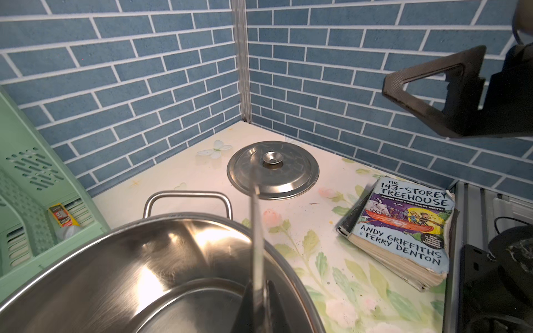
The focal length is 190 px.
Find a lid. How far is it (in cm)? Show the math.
Location: (287, 170)
Edges: (227, 170), (318, 170)
Size in the image = 318 - 227 = 91 px
True size ≈ 25.4 cm
Depth = focal length * true size / size in the image = 190 * 25.4 / 91 = 53.0 cm
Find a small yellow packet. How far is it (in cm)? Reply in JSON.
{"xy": [63, 217], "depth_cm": 41.2}
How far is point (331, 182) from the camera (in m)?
0.486
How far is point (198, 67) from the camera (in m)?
0.590
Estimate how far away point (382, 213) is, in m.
0.356
